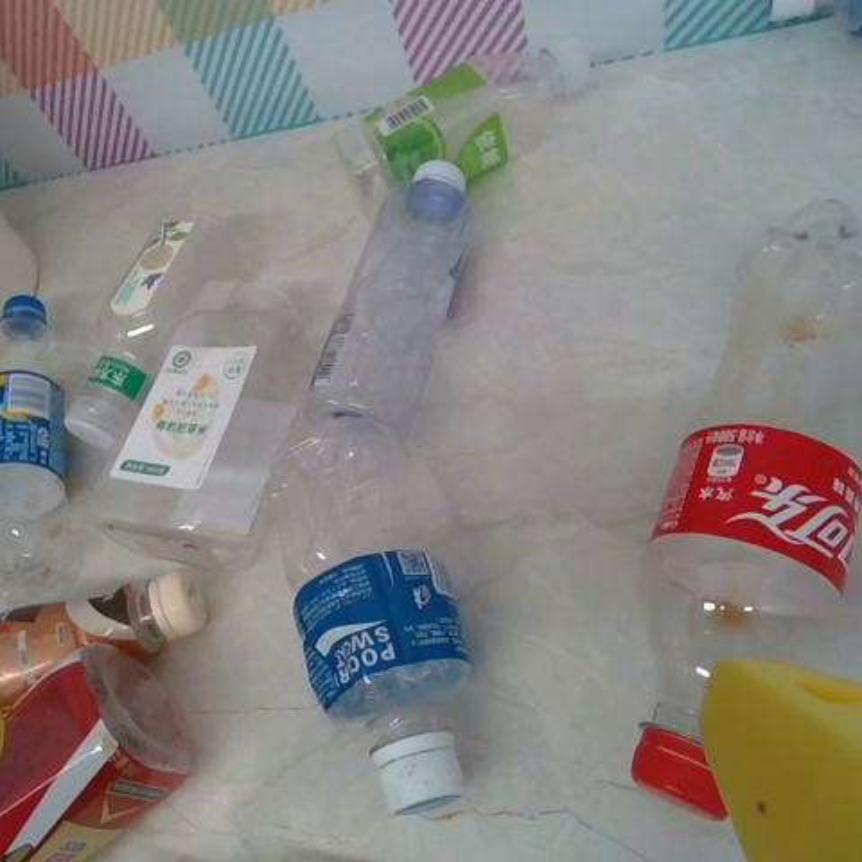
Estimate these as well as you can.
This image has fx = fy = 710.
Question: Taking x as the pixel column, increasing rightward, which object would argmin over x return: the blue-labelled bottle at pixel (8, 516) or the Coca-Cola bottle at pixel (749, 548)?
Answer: the blue-labelled bottle

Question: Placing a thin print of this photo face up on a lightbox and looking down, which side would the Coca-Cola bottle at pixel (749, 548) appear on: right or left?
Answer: right

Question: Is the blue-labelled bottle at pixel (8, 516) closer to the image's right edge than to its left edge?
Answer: no

